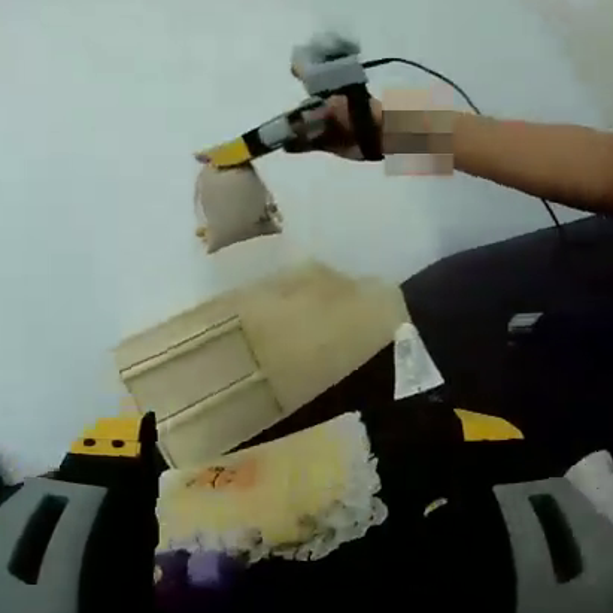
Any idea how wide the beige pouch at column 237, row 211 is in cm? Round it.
8
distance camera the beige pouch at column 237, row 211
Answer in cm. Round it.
34
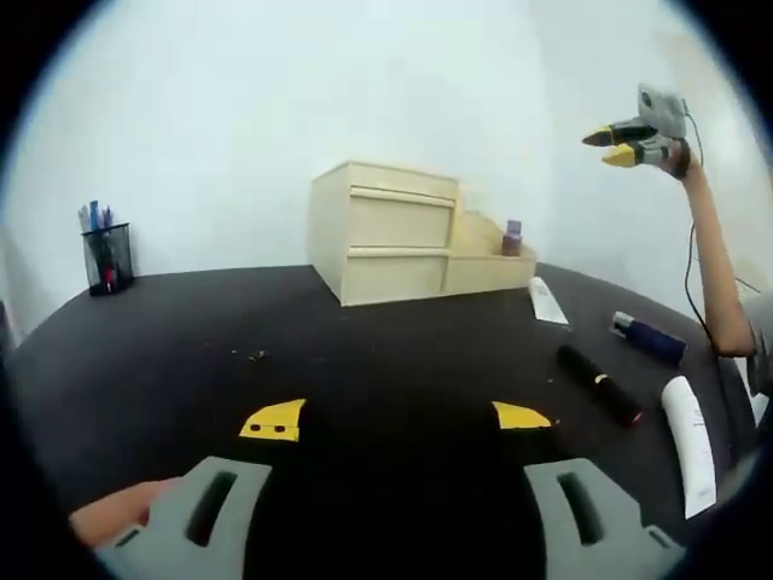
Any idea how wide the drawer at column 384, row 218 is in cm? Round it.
6
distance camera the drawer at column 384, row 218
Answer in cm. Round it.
25
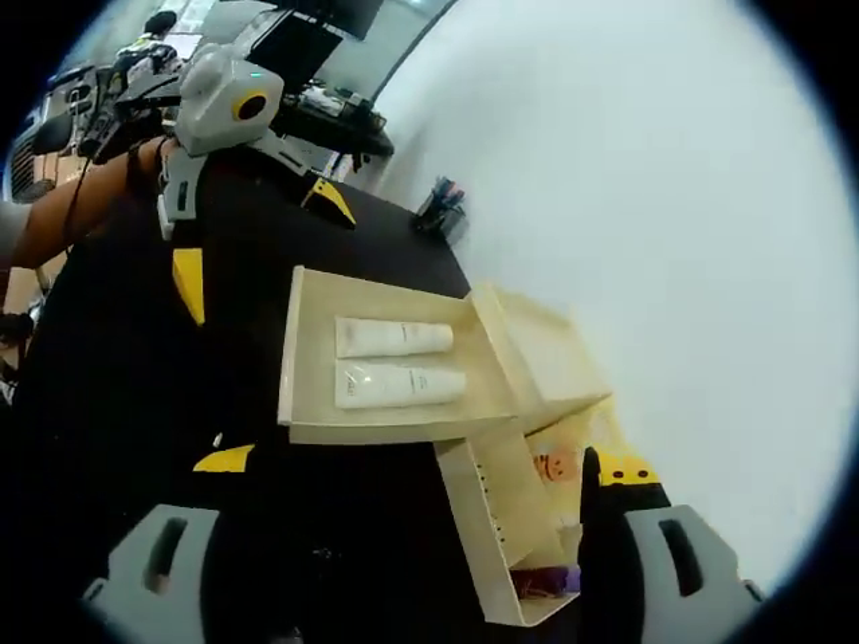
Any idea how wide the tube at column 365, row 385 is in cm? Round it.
3
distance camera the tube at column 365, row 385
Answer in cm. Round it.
22
